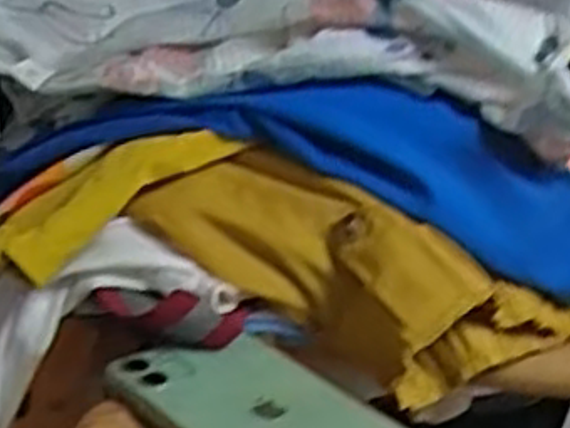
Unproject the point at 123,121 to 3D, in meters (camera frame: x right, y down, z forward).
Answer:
(-0.086, -0.049, 0.553)

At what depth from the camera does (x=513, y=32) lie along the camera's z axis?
554 mm

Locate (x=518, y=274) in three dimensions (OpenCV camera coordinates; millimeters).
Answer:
(122, 31, 535)

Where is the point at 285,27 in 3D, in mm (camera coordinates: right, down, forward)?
(0, -100, 555)

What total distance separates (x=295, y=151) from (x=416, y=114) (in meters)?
0.070

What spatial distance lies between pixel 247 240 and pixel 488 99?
152 mm

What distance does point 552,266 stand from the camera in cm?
53.8

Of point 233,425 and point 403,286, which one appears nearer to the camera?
point 233,425

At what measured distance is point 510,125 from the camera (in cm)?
52.8

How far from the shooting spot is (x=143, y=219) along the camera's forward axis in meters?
0.535

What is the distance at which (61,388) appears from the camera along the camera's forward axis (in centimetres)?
54.2

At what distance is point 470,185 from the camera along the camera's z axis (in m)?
0.531

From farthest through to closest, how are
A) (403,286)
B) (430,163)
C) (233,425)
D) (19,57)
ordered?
(19,57)
(430,163)
(403,286)
(233,425)

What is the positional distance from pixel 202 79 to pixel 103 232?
103mm

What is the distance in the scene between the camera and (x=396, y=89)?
1.817 ft

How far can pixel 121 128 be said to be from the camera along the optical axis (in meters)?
0.557

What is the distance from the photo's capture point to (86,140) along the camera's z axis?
0.571 m

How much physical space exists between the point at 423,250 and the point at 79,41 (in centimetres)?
25.6

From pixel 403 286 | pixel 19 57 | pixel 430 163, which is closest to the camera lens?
pixel 403 286

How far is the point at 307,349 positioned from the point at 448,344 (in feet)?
0.252

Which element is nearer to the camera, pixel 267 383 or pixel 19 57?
pixel 267 383

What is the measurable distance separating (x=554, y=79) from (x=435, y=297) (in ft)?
0.406
